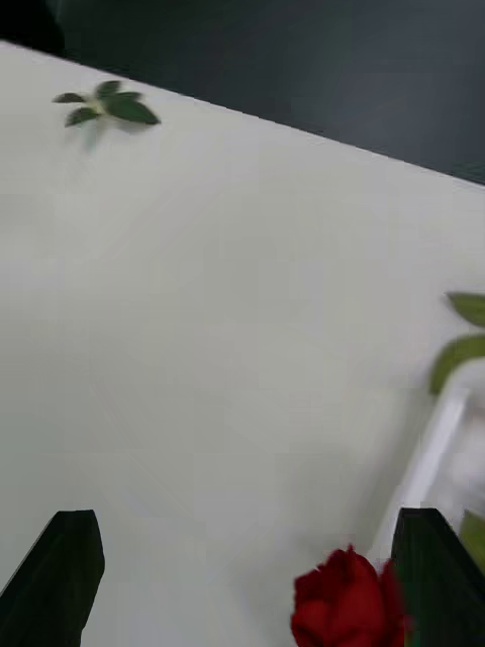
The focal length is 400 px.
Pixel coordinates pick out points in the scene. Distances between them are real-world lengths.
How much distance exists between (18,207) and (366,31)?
1462 mm

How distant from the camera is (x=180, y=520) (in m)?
0.37

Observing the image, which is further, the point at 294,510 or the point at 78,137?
the point at 78,137

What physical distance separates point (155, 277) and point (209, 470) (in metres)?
0.22

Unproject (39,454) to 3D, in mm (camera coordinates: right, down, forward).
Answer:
(-216, 142, 431)

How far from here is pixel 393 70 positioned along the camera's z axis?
1.35 metres

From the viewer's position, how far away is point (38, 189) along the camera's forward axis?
0.55m

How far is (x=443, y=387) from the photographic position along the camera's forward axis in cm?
34.8

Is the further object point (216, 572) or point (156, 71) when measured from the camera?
point (156, 71)

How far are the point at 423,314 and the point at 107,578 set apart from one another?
39.0cm

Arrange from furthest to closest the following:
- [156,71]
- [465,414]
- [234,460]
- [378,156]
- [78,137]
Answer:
[156,71] > [78,137] > [378,156] > [234,460] > [465,414]

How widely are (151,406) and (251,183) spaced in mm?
275

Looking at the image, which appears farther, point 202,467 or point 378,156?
point 378,156

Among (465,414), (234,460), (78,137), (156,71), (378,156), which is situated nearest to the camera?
(465,414)

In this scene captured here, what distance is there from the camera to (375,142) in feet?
4.24

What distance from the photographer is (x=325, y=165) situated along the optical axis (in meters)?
0.44

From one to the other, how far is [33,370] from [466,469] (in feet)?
1.49

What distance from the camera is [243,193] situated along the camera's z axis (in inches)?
18.12

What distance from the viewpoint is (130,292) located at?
0.46 m

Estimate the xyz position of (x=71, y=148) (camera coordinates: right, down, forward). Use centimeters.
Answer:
(-23.5, -25.0, 55.7)

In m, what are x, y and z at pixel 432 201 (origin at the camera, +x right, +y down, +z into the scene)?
(0.197, -0.124, 0.398)

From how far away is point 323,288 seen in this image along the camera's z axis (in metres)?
0.40

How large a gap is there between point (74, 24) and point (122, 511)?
227.2 cm
